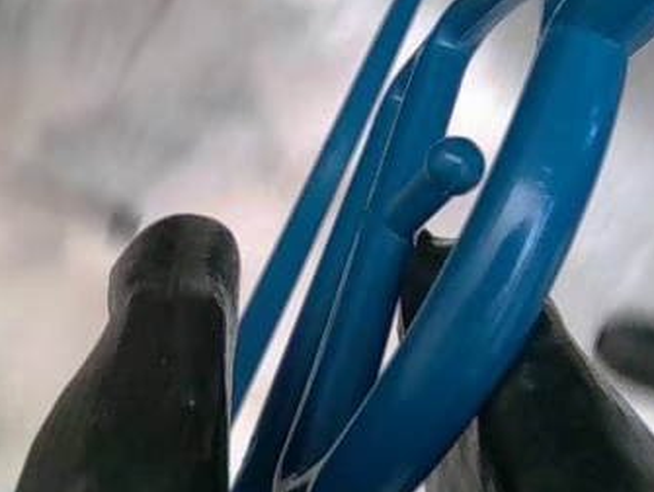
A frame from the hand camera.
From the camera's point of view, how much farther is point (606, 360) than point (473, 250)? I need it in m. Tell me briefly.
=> Seen from the camera, point (606, 360) lies further off than point (473, 250) by about 0.717 m.
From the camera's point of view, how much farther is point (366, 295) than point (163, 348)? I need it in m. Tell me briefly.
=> Seen from the camera, point (366, 295) lies further off than point (163, 348) by about 0.027 m.
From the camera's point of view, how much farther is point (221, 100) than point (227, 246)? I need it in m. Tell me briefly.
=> Seen from the camera, point (221, 100) lies further off than point (227, 246) by about 0.787 m.
